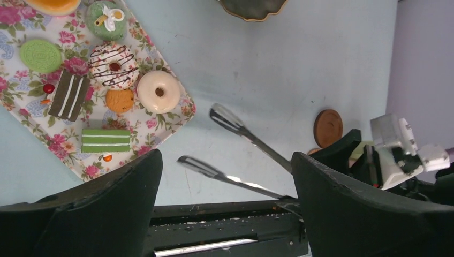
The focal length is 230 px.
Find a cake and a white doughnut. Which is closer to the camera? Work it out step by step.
Cake: at (103, 141), depth ~ 33.4 cm
White doughnut: at (158, 87), depth ~ 37.1 cm
Comparison: 33.4 < 37.1
Closer: cake
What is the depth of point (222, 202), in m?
0.478
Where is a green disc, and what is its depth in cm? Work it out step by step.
Location: (40, 53)
Edges: (40, 39), (40, 72)
Apparent span = 72 - 39 = 33 px
Physical span ~ 4.5 cm
Distance = focal length * physical span / apparent span = 230 * 4.5 / 33 = 31.4 cm
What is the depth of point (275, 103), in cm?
53.4
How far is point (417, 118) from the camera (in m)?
0.739
